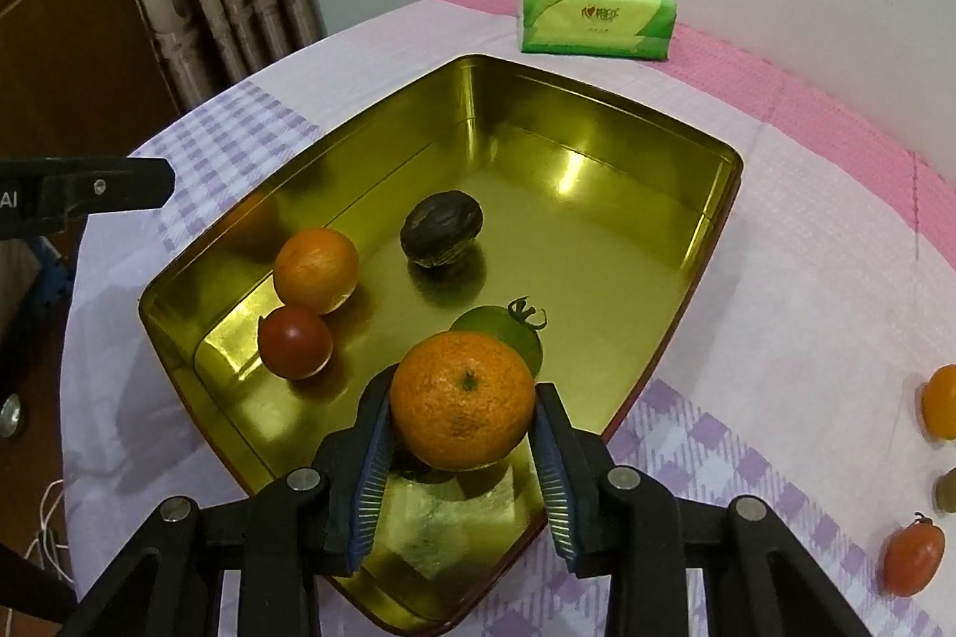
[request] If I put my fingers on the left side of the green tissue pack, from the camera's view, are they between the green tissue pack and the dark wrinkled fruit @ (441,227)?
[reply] yes
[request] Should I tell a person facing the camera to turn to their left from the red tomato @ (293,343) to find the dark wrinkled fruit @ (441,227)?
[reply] yes
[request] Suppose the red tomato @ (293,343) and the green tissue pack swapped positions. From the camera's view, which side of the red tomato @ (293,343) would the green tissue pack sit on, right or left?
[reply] left
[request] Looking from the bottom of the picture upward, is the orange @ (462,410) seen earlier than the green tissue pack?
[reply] yes
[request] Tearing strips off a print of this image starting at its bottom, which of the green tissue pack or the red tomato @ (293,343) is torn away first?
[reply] the red tomato
